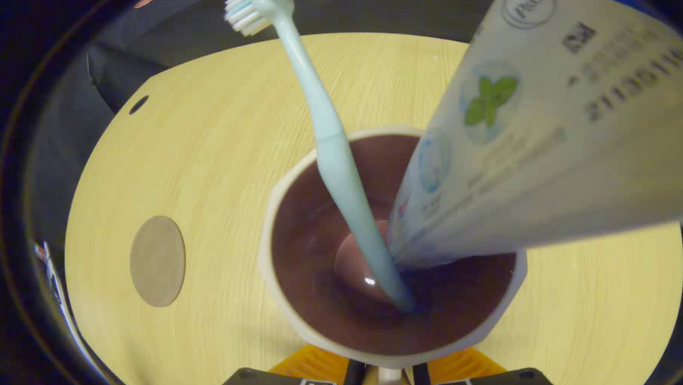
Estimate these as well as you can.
Say the depth of the spot at (201,325). (in millimeters) -> approx. 155 mm
Depth comparison between the spot at (378,55) and the spot at (355,375): which is farther? -> the spot at (378,55)
From where this photo was taken, how far away is the spot at (269,265)? (in millimeters) -> approx. 69 mm
Depth check: which is nearer the camera, the spot at (478,291) or the spot at (519,330)? -> the spot at (478,291)
What depth does the camera see the spot at (358,379) at? (in millimeters) -> approx. 65 mm
